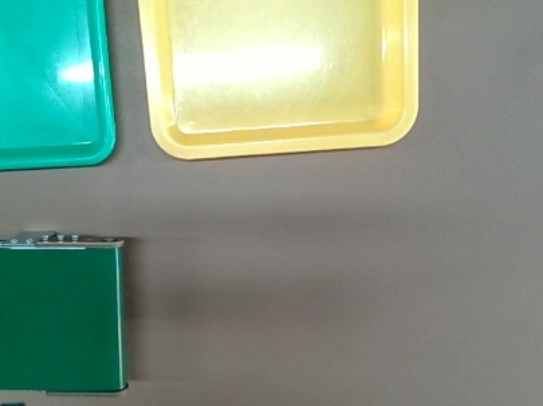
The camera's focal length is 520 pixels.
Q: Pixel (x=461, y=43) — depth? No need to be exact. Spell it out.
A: Fifty-five centimetres.
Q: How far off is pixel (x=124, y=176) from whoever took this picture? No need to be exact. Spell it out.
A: Fifty-four centimetres.
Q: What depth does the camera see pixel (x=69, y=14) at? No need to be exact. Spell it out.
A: Fifty-one centimetres.
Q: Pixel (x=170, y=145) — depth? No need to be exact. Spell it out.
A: Fifty-two centimetres.
